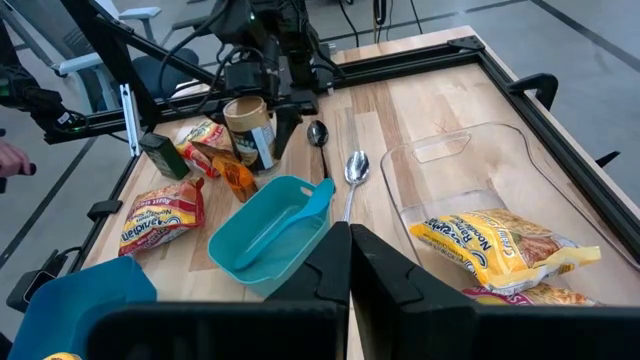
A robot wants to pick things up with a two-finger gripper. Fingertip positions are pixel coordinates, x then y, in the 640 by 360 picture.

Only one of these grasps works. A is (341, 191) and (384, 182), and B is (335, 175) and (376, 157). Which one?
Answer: B

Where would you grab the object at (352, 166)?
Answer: [[337, 173], [378, 164]]

